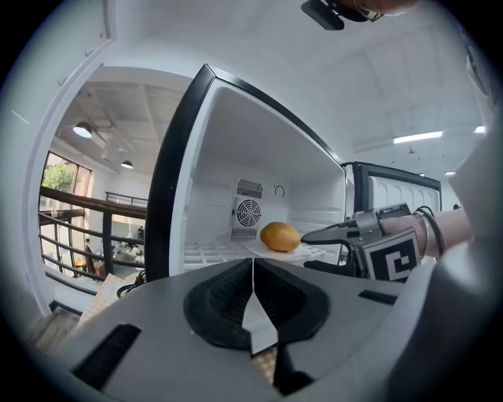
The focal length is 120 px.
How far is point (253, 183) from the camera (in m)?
0.366
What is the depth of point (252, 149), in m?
0.245
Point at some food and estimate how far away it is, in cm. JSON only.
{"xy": [280, 236], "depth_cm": 24.1}
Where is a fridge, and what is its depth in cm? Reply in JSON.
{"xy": [240, 165], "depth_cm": 33.3}
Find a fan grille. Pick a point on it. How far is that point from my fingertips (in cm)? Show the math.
Where the fingertips would meet: pixel (261, 256), depth ≈ 11.0 cm
Fan grille: pixel (248, 210), depth ≈ 35.8 cm
Ahead = object depth - fingertip depth = 35.8 - 11.0 = 24.8 cm
Right of the fingertips ≈ -2.1 cm
Down from the fingertips ≈ -2.8 cm
Distance = √(ahead² + right² + down²) = √(24.8² + (-2.1)² + (-2.8)²) = 25.0 cm
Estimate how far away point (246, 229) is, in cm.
35.8
